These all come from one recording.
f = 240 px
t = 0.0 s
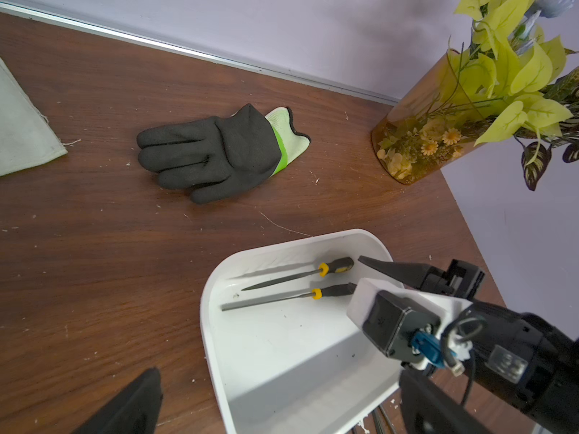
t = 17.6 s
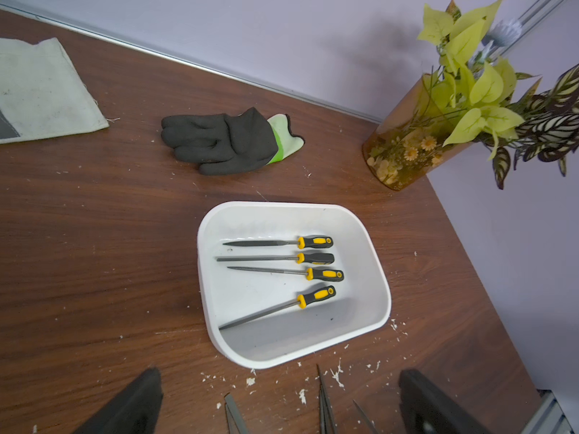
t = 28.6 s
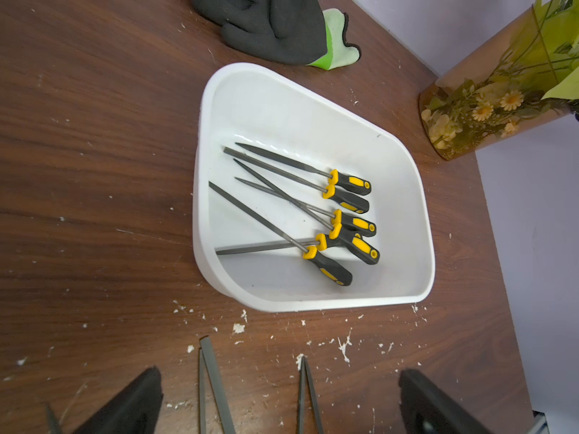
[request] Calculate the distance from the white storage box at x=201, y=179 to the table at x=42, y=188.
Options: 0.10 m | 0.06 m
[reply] 0.10 m
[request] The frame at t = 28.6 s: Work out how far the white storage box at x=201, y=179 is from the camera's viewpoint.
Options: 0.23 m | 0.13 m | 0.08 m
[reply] 0.13 m
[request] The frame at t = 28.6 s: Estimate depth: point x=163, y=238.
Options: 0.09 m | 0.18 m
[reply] 0.18 m
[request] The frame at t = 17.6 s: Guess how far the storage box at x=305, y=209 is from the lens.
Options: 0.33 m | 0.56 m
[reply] 0.33 m
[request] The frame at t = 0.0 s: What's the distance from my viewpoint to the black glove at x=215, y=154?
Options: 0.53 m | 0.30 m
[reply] 0.30 m
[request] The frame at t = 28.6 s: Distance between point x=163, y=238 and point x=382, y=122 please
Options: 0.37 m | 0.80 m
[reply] 0.37 m
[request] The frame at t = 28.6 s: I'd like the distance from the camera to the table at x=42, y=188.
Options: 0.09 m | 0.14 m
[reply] 0.14 m
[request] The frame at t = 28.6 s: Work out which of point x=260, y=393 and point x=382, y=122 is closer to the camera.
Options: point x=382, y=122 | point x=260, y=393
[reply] point x=260, y=393
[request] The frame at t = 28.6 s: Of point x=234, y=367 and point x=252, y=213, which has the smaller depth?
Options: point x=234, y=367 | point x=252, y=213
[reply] point x=234, y=367
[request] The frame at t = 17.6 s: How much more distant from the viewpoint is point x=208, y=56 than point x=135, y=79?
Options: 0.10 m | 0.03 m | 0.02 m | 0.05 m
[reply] 0.10 m
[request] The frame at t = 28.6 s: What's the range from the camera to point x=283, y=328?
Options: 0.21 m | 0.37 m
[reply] 0.21 m
